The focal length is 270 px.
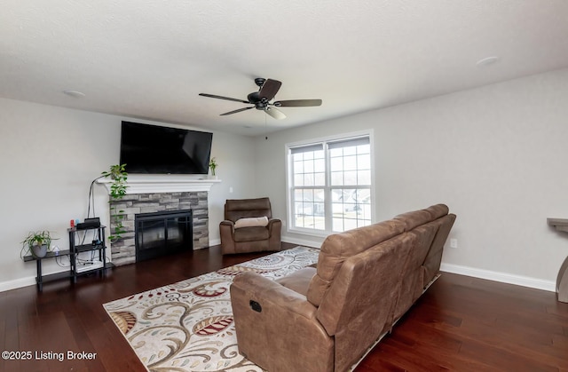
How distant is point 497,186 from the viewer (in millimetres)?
3385

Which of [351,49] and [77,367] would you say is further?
[351,49]

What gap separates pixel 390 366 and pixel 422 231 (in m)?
1.01

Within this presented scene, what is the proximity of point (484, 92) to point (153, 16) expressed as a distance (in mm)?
3824

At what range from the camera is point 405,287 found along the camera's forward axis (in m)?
2.28

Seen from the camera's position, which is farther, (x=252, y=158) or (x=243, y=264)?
(x=252, y=158)

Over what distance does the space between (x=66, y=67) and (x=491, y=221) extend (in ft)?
16.9

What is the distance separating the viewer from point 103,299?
305 centimetres

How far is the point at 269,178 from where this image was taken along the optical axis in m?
6.27

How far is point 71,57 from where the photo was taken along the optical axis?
2.45m

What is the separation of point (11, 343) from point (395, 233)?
3251 mm

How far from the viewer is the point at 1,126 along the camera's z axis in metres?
3.45

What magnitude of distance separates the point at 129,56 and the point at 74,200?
8.97 feet

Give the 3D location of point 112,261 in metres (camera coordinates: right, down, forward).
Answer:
(-2.80, 1.23, 4.37)

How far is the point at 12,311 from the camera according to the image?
2.85 meters

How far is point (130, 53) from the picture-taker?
2.42 m

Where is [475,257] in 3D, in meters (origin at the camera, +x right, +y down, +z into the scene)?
(2.55, 0.95, 3.57)

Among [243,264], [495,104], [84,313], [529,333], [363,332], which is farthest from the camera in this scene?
[243,264]

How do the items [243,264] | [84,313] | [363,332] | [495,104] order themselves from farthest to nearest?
[243,264] > [495,104] > [84,313] > [363,332]

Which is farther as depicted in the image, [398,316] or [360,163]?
[360,163]

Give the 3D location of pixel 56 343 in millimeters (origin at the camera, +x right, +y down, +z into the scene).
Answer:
(-1889, 1304, 2223)

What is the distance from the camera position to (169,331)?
2.35m

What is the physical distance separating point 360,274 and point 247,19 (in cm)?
190
